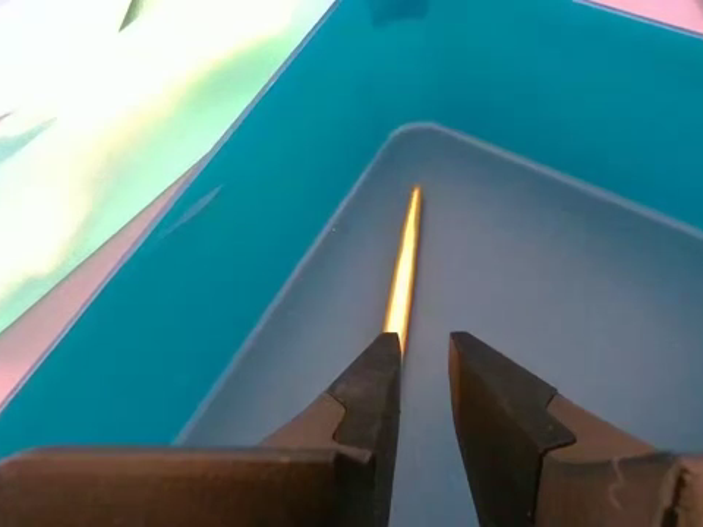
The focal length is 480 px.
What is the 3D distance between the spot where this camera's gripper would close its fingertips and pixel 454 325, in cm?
5.2

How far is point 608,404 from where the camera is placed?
0.455ft

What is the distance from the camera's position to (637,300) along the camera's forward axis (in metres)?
0.150

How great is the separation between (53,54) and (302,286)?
187 mm

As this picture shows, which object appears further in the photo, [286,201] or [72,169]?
[72,169]

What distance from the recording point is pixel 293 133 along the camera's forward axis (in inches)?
5.71

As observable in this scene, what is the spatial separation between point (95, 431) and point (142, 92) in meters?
0.161

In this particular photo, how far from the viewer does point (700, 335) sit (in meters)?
0.142

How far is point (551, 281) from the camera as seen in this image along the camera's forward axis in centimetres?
15.7

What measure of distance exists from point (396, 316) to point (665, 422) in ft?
0.286

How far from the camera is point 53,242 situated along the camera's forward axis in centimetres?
19.6

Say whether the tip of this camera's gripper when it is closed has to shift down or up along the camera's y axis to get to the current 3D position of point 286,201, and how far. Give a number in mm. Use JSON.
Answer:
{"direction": "up", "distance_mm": 40}

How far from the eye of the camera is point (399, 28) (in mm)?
158

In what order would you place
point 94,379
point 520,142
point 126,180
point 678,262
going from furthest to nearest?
1. point 126,180
2. point 520,142
3. point 678,262
4. point 94,379

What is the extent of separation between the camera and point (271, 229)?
15.4 centimetres

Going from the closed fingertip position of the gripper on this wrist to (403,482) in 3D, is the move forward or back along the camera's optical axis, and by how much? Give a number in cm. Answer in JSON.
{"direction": "forward", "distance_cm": 3.2}

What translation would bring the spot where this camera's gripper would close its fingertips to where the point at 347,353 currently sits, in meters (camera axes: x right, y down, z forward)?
(-0.017, 0.010, 0.051)

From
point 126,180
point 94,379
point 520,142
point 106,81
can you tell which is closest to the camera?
point 94,379

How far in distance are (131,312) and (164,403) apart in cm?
3.8

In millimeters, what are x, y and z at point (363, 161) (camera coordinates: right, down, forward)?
(5, -39, 185)

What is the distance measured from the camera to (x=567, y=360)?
146mm

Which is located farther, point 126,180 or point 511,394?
point 126,180

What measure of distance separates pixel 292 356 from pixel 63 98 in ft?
0.569

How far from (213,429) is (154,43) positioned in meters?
0.187

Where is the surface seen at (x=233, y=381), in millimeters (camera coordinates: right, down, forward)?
(-39, 40, 162)

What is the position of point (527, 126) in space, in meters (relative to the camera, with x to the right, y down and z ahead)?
(0.064, -0.050, 0.169)

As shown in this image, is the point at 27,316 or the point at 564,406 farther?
the point at 27,316
